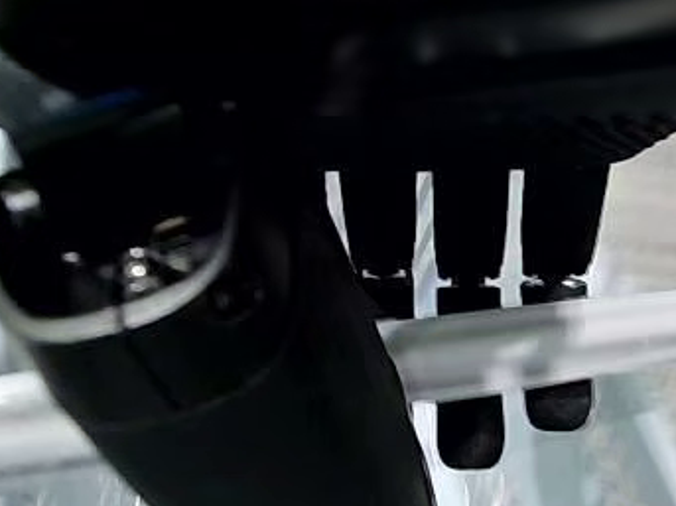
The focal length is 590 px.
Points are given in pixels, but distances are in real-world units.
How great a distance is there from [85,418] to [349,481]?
0.099 ft

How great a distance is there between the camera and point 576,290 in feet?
0.38

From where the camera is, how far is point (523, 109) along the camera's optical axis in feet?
0.22

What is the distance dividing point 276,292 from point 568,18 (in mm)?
37

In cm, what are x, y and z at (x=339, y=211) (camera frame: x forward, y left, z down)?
(12.2, -0.1, -0.8)

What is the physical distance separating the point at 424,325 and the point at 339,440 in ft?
0.12

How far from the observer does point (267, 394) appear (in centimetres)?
6.1

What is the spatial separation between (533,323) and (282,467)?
5.6 centimetres

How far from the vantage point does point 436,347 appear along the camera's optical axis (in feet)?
0.31

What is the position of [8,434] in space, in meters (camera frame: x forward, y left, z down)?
(0.093, 0.048, 0.027)

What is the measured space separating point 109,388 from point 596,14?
5.6cm

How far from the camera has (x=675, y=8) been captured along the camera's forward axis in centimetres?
5.4

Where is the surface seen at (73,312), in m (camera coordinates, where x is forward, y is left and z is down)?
(0.058, 0.024, 0.006)

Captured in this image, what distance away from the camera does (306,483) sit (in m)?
0.07

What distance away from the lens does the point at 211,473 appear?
0.206 ft

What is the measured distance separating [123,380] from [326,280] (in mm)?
22

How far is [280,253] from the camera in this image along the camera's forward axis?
0.06 m

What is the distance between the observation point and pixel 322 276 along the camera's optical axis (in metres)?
0.07
